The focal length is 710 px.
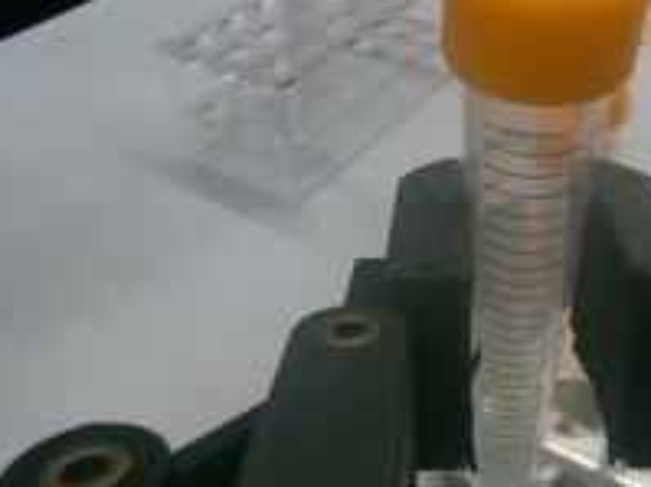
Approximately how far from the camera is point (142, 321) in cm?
33.2

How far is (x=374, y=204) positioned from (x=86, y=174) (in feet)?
0.536

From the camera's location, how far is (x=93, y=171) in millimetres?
422

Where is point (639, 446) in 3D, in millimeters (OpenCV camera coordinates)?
(36, 24, 77)

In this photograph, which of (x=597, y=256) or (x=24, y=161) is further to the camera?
(x=24, y=161)

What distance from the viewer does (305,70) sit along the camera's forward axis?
343mm

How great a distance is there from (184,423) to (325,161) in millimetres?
163

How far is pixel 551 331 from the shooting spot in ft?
0.303

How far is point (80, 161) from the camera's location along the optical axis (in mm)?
431

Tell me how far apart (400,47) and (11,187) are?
0.227 metres

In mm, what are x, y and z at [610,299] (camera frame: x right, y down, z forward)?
(33, 7, 79)

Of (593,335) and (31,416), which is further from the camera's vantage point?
(31,416)

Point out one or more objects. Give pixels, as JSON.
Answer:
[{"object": "clear graduated tube", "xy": [528, 312]}]

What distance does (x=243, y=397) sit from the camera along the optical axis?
11.49 inches

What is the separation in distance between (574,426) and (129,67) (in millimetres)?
422

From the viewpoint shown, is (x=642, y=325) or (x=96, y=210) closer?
(x=642, y=325)

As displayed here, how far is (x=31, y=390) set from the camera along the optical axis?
0.313 meters

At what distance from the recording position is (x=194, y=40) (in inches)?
14.81
